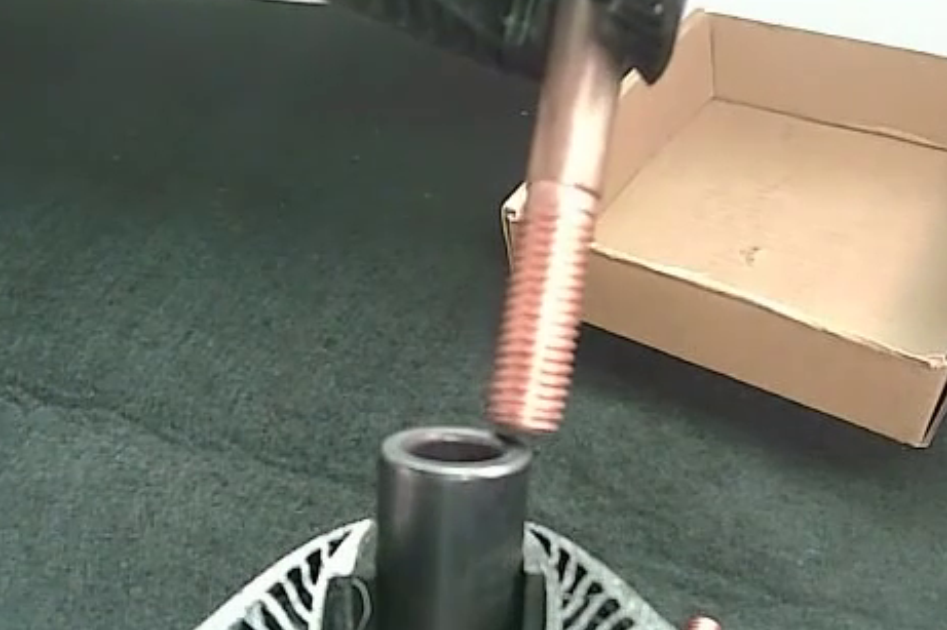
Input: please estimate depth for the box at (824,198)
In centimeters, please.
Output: 36.7 cm
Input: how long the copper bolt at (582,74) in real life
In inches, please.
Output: 2.3 in
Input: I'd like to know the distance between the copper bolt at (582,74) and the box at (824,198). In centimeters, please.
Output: 27.5 cm
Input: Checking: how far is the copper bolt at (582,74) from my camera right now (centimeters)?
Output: 12.4 cm
